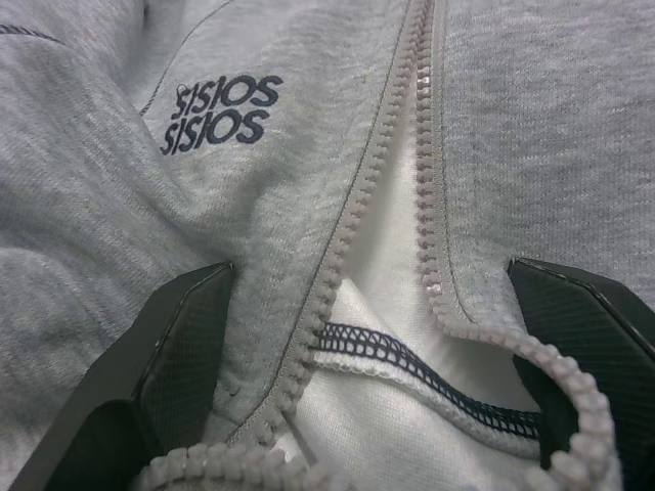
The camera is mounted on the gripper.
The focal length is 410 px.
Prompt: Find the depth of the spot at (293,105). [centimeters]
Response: 10.5 centimeters

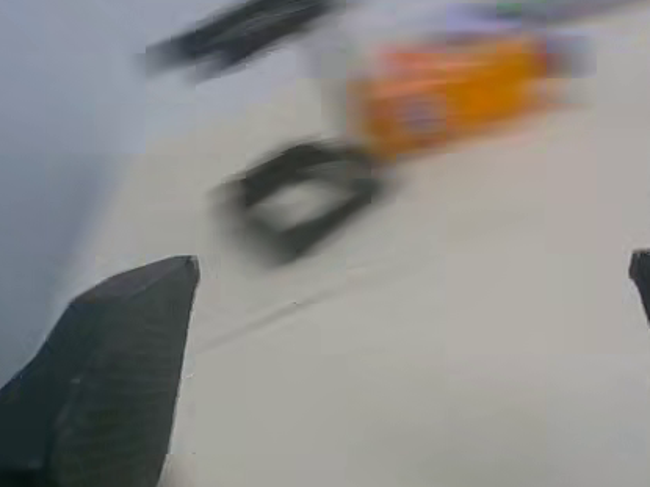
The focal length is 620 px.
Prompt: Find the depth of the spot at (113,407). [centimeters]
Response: 7.0 centimeters

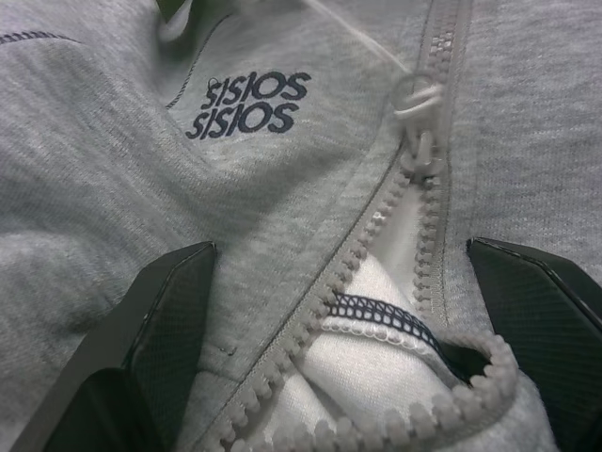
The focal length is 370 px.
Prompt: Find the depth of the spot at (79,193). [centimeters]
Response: 8.6 centimeters

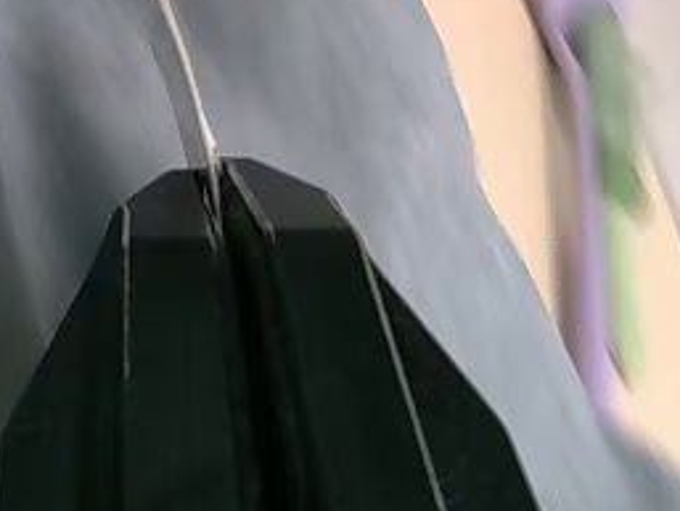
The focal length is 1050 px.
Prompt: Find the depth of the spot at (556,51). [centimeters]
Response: 52.2 centimeters

